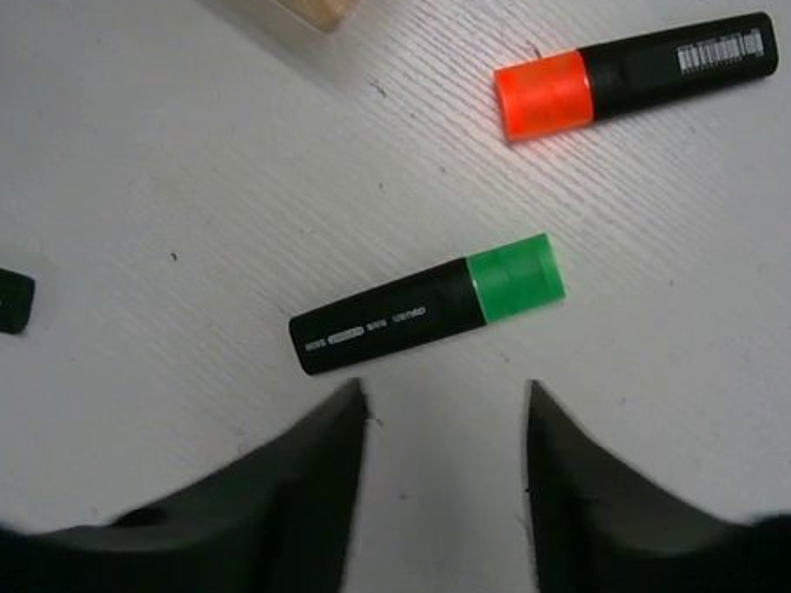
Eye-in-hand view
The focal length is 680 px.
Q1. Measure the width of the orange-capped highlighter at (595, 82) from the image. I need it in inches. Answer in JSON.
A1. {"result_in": 1.0}

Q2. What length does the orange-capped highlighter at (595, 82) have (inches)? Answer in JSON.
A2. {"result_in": 4.1}

